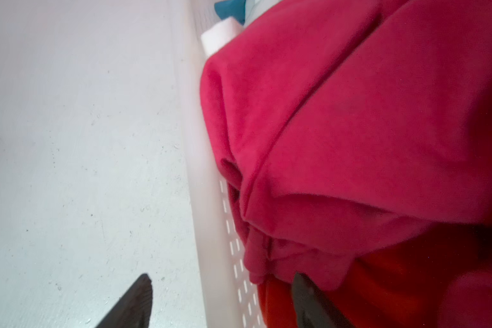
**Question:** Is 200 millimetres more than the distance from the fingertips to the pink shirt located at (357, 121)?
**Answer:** Yep

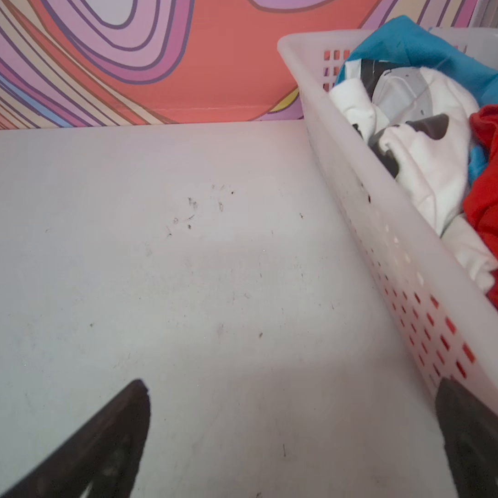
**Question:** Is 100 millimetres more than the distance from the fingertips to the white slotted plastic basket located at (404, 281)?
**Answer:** Yep

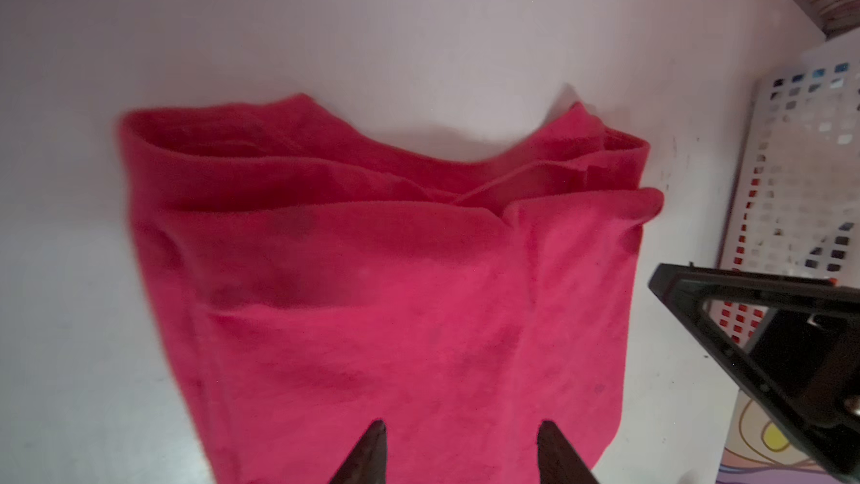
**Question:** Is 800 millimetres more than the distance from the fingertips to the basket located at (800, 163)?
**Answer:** Yep

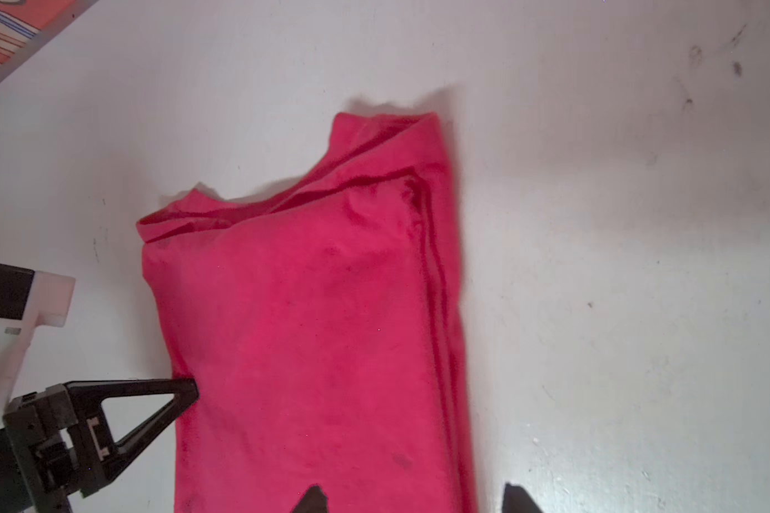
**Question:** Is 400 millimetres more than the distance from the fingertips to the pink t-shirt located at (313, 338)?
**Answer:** Yep

